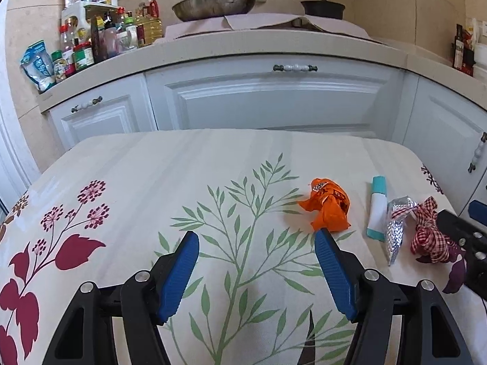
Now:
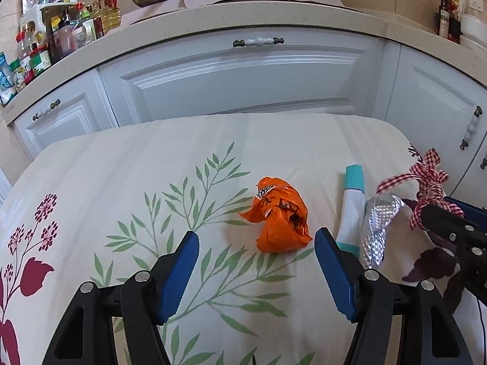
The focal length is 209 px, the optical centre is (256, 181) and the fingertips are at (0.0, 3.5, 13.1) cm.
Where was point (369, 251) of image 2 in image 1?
[392, 239]
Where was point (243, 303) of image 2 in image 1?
[302, 269]
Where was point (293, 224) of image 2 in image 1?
[341, 209]
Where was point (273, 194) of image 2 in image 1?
[328, 186]
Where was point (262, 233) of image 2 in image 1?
[318, 216]
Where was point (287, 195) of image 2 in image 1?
[338, 188]
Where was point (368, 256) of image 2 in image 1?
[392, 243]
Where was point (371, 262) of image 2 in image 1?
[394, 248]
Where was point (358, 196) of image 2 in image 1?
[383, 198]
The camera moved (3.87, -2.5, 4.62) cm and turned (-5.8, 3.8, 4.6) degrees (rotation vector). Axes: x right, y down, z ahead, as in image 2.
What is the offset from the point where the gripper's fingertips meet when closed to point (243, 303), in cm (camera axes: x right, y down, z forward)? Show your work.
Match in image 1: (302, 269)
Lens distortion: too large to triangulate
Depth by eye: about 11.5 cm
Right of the camera: about -0.8 cm
Down from the camera: about 7.7 cm
From the fingertips = (right, down, depth) - fingertips = (-0.8, 7.7, 11.5) - (0.0, 3.5, 13.1) = (-0.8, 4.2, -1.6) cm
Between the fingers? no
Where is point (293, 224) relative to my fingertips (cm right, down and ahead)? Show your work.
Match in image 1: (341, 209)
Lens distortion: small
Without the rotation = (341, 209) rotated by (5.8, -3.8, -4.6) degrees = (326, 181)
Shift in y = 181 - 224 = -43 px
Pixels from centre = 181 - 181 = 0 px
Depth = (focal length * move down - pixels from centre * move ahead) / shift = (209 * (-2.5) - 0 * 4.62) / (-43) = (-522.5 - 0) / (-43) = -522.5 / (-43) = 12.2 cm
Right of the camera = (x - centre x) * depth / focal length = (293 - 256) * 12.2 / 209 = 2.2 cm
Down from the camera = (y - centre y) * depth / focal length = (224 - 181) * 12.2 / 209 = 2.5 cm
From the fingertips = (right, down, depth) - fingertips = (2.2, 2.5, 12.2) - (0.0, 3.5, 13.1) = (2.2, -1.0, -0.9) cm
Between the fingers? maybe
